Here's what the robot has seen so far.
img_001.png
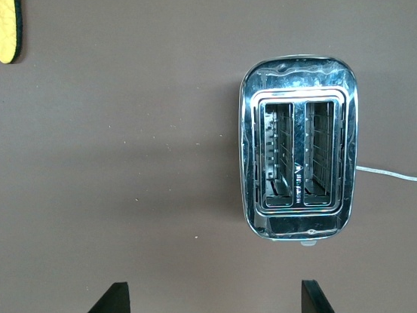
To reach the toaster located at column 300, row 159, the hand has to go right.
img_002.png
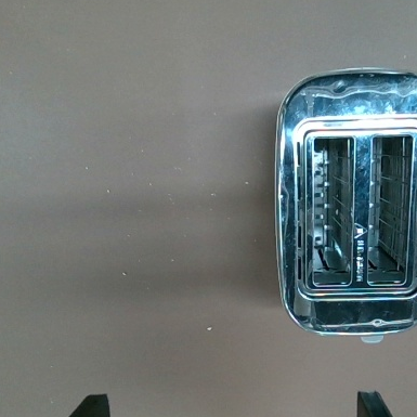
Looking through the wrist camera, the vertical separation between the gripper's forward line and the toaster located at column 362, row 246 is 33 mm up.
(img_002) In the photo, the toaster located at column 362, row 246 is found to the right of the gripper.
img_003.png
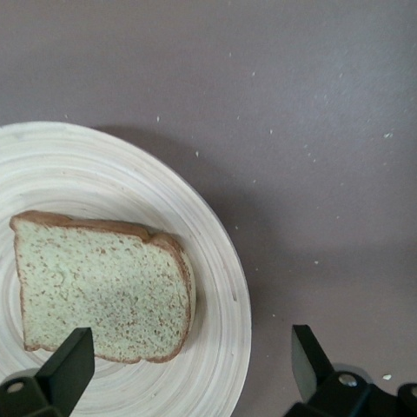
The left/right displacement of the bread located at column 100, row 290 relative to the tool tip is 75 mm to the left.
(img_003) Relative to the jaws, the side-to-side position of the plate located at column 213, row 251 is 10 mm to the right.
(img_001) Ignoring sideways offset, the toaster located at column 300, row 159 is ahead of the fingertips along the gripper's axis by 235 mm.
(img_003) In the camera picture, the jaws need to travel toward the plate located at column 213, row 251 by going up.
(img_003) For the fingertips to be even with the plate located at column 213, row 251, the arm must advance 75 mm.
